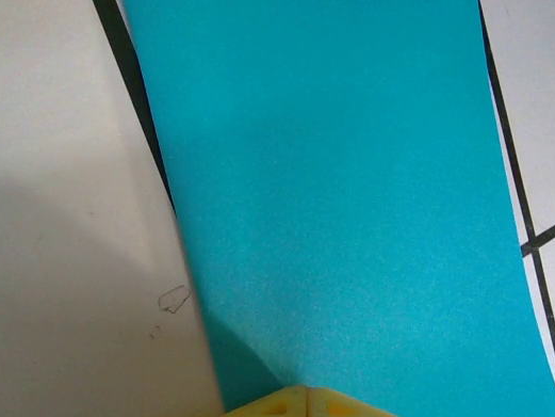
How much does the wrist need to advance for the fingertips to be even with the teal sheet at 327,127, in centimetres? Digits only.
2.5

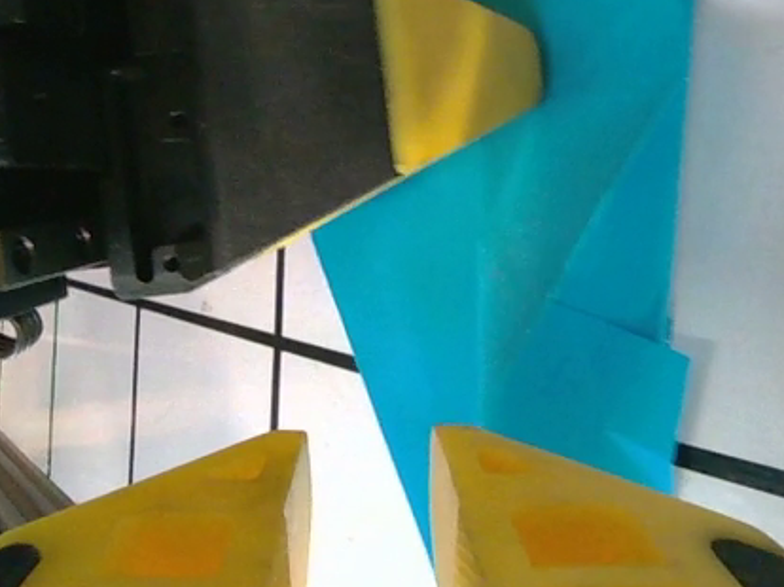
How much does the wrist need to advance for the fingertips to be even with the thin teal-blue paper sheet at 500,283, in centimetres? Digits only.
5.7

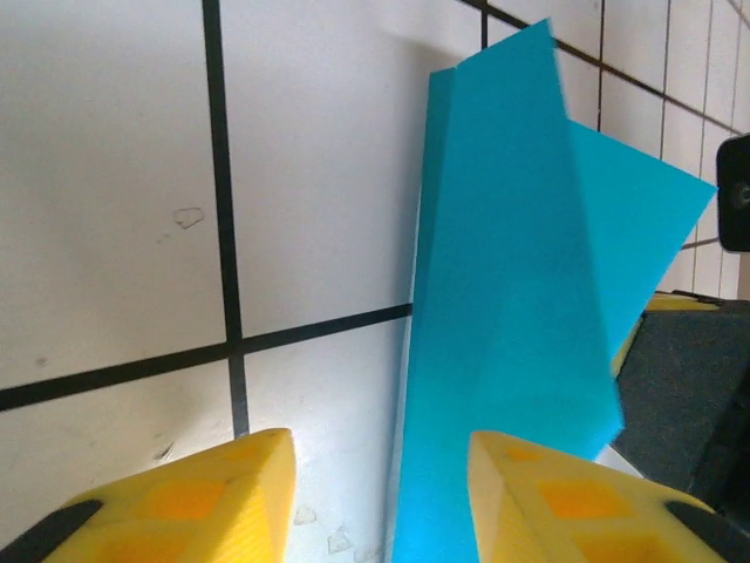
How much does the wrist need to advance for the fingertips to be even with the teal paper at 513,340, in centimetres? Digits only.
2.9

